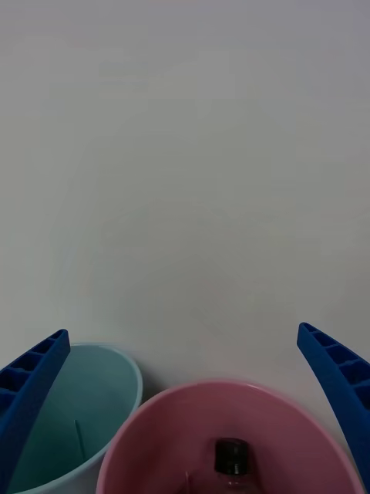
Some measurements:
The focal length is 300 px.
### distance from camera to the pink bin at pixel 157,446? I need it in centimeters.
26.0 cm from the camera.

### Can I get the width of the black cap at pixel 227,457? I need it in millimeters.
My estimate is 29 mm.

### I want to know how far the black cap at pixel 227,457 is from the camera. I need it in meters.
It's about 0.258 m away.

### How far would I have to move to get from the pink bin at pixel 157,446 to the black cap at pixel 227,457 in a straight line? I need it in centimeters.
6.1 cm

